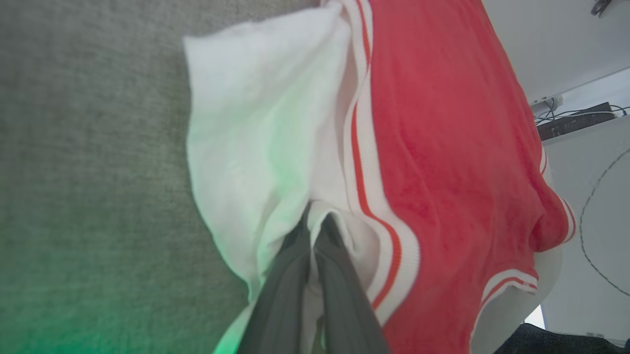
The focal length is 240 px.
The spot at (x=99, y=40) lies at roughly 6.1 cm from the camera.
The photo places the spot at (x=105, y=213) at a depth of 5.8 cm.
The spot at (x=59, y=171) has a depth from the camera of 5.4 cm.
Along the camera's viewing axis, the spot at (x=84, y=41) is 5.9 cm out.
The distance separating the spot at (x=143, y=96) and the spot at (x=131, y=37) is roughly 1.7 cm.
The depth of the spot at (x=73, y=261) is 5.5 cm.
From the viewpoint of this photo, the spot at (x=131, y=37) is 6.5 cm away.
